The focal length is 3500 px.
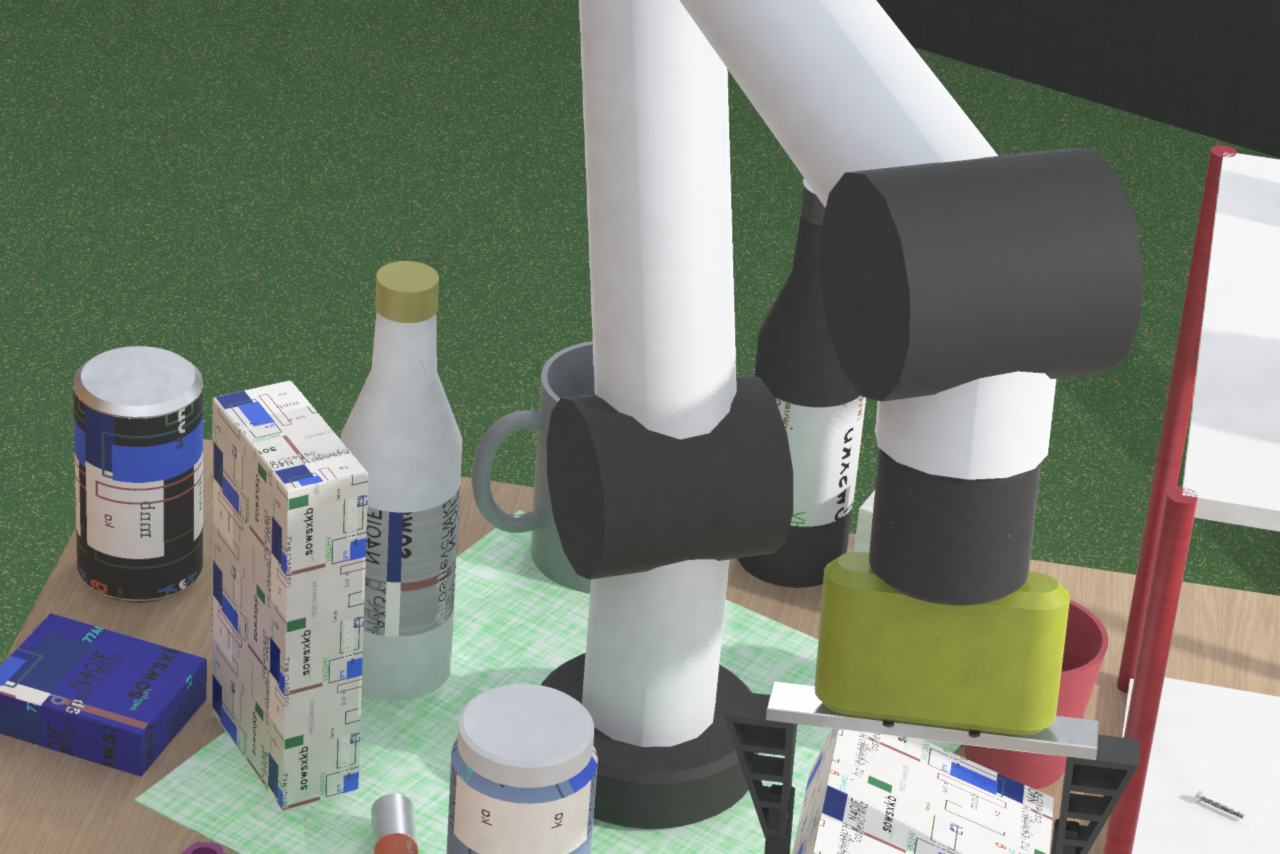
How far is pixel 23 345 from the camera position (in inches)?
147.33

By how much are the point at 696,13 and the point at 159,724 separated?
1.586 ft

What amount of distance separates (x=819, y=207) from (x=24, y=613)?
1723mm

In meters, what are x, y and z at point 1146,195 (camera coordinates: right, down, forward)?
(0.609, -0.278, 4.205)

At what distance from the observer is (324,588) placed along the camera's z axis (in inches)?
64.20

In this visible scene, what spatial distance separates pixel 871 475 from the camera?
364.0 cm

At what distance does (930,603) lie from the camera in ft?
4.438

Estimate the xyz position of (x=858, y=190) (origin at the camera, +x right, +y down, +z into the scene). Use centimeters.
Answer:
(8.1, -8.7, 128.9)

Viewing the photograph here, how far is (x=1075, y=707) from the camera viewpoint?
172.0 centimetres

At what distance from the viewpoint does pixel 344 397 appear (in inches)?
145.60

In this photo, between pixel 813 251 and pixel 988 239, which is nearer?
pixel 988 239

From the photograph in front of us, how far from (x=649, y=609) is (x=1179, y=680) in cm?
32.5

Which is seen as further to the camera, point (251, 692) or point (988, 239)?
point (251, 692)

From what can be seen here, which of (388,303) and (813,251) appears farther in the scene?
(813,251)

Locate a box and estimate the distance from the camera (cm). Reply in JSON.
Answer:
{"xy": [288, 593], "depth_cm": 162.2}

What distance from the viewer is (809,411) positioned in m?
1.823

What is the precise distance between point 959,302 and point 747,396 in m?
0.381

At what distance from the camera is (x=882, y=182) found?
1.276m
